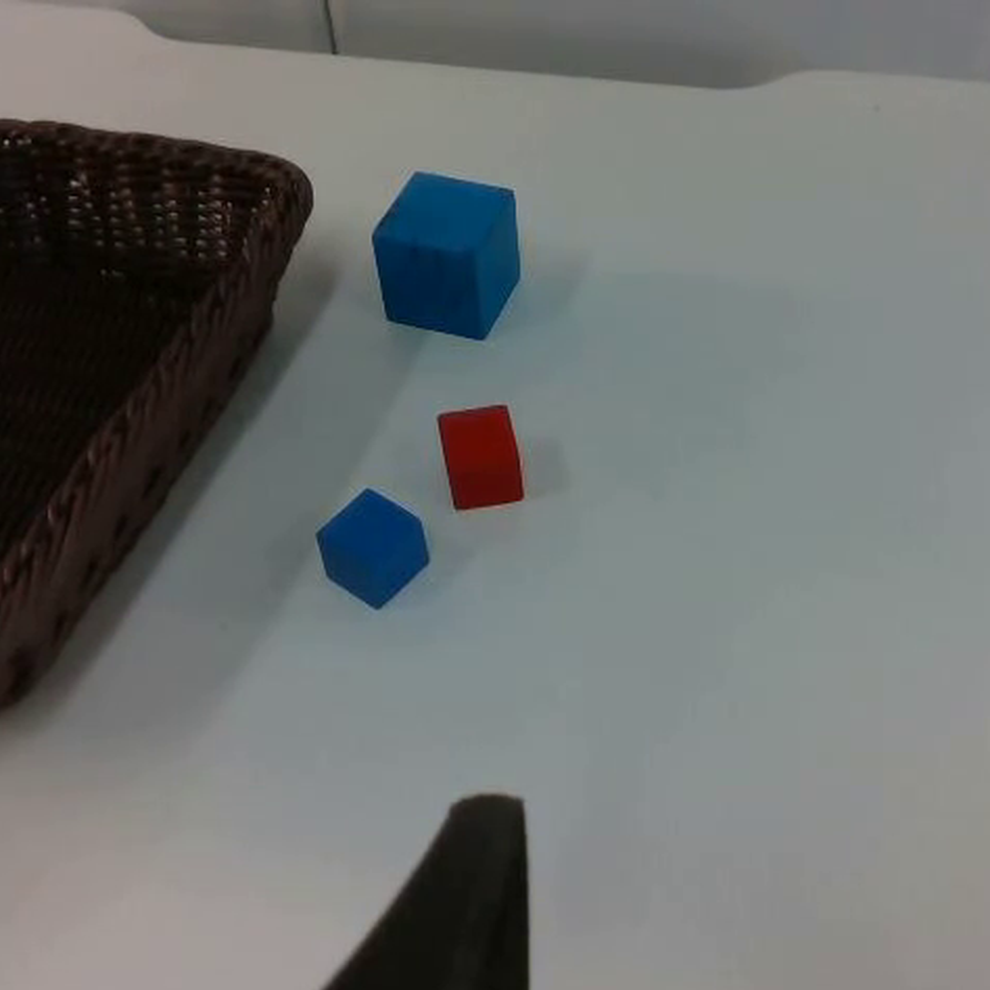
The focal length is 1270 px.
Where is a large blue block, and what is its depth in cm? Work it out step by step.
Pixel: (450, 255)
Edges: (432, 331), (460, 179)
Apparent span = √((460 − 432)² + (331 − 179)²) = 155 px
Physical span ≈ 7.0 cm
Depth = focal length × physical span / apparent span = 1270 × 7.0 / 155 = 57.4 cm
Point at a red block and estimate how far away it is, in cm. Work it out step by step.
Pixel: (479, 454)
Edges: (472, 409), (491, 506)
Apparent span = √((491 − 472)² + (506 − 409)²) = 99 px
Physical span ≈ 4.0 cm
Depth = focal length × physical span / apparent span = 1270 × 4.0 / 99 = 51.3 cm
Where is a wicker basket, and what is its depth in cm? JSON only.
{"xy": [59, 379], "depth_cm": 57.6}
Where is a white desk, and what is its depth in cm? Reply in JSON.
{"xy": [920, 420], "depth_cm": 54.7}
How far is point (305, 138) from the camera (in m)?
0.712
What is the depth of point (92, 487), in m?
0.461
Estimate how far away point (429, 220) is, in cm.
56.9
